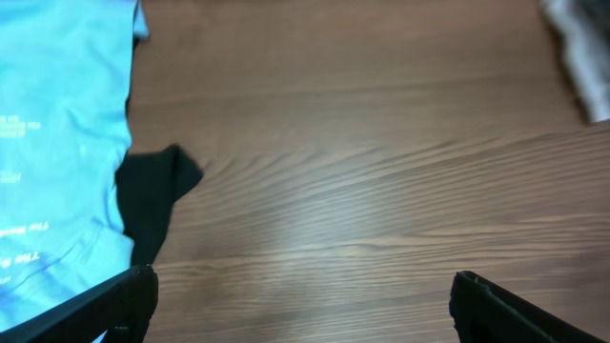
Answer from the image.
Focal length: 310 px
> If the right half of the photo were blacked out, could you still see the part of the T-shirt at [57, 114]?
yes
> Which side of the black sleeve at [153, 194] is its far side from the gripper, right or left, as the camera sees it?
left
